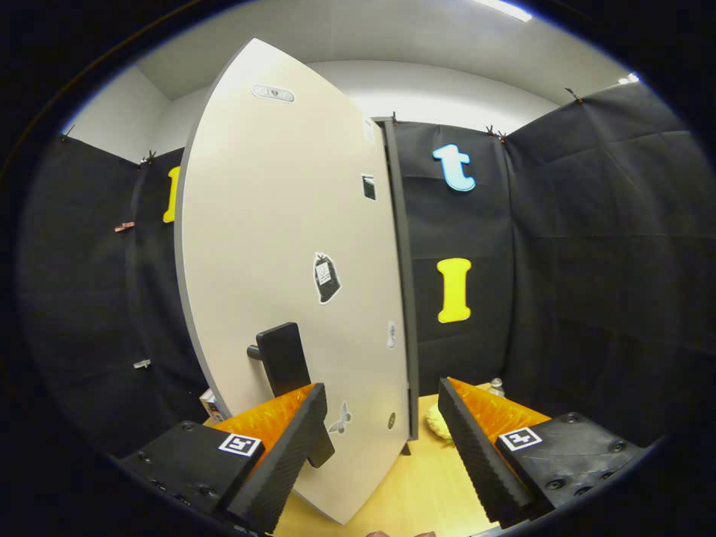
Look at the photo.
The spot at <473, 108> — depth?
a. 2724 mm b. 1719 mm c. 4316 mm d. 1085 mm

d. 1085 mm

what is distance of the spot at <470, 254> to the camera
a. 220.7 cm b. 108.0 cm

b. 108.0 cm

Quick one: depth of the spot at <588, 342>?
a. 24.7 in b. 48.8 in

a. 24.7 in

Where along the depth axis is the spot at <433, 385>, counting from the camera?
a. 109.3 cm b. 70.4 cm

a. 109.3 cm

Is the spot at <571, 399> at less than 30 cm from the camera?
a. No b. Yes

a. No

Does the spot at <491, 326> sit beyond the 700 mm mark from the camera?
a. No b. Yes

b. Yes

